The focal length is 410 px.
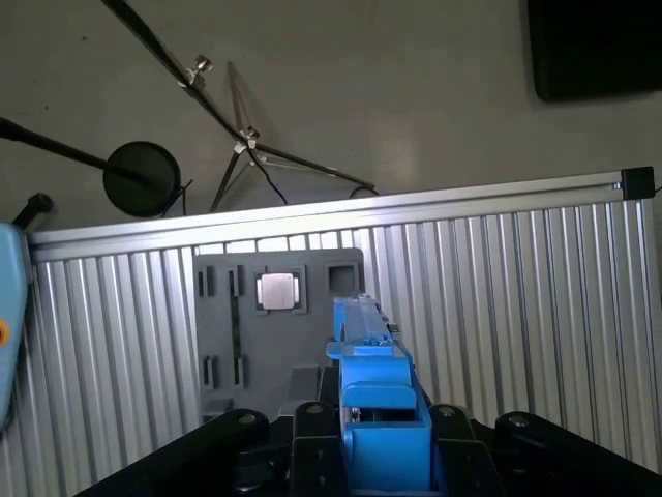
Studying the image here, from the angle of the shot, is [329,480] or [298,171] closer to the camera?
[329,480]

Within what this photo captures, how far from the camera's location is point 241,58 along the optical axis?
128.4 cm

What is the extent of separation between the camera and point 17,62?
4.184ft

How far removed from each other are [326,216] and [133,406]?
0.331m

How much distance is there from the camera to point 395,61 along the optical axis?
1.310m

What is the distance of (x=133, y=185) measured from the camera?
1.236 metres

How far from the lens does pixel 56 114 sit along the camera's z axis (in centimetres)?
127.8

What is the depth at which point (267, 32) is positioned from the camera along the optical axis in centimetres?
129.0

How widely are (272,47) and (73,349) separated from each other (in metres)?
1.114

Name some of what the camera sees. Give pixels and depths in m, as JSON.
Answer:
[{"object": "chip", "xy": [276, 291], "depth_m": 0.477}, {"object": "fixture tray", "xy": [222, 311], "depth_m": 0.485}]

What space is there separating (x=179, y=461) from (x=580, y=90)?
1.558 m

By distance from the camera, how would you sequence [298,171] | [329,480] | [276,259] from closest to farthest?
1. [329,480]
2. [276,259]
3. [298,171]

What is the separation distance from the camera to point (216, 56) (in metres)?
1.282

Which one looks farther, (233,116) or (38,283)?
(233,116)

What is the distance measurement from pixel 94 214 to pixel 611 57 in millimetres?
1697

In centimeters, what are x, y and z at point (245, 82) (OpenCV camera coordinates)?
(-26.7, -54.1, 128.3)

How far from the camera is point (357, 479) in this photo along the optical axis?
0.101 m

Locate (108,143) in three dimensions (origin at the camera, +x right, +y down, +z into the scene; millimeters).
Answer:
(-700, -349, 1280)
